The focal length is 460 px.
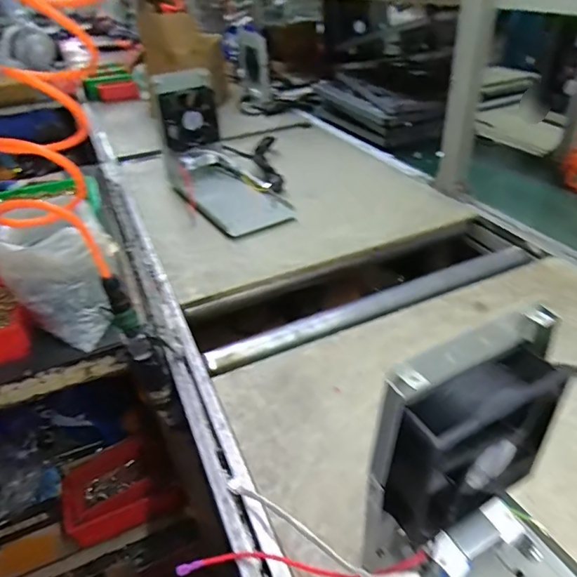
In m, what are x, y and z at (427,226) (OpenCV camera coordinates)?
(0.275, -0.123, 0.919)

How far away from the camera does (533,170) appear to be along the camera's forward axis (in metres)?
1.13

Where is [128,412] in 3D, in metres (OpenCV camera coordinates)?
(-0.328, 0.254, 0.952)

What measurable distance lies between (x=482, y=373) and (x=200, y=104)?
3.123 ft

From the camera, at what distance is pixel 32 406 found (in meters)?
0.89

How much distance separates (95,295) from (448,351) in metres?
0.55

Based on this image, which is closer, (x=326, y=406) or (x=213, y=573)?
(x=326, y=406)

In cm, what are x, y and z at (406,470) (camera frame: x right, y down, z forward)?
(7.4, 11.4, 29.1)

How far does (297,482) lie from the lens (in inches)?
19.06

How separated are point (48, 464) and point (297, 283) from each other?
0.60 metres

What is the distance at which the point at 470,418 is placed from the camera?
279 millimetres

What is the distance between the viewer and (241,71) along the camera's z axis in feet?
5.81

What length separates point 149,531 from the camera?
867 mm

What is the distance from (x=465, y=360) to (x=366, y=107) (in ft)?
3.58

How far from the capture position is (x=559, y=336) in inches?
24.70

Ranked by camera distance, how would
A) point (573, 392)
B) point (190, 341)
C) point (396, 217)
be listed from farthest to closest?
point (396, 217)
point (190, 341)
point (573, 392)

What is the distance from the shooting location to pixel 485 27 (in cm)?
81.3

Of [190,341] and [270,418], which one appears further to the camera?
[190,341]

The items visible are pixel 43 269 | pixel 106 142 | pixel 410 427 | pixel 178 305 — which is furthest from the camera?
pixel 106 142

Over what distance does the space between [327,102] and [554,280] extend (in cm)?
98.2

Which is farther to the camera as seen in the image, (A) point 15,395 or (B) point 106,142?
(B) point 106,142

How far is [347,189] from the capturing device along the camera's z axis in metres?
1.01

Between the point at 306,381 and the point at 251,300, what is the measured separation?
0.25 m
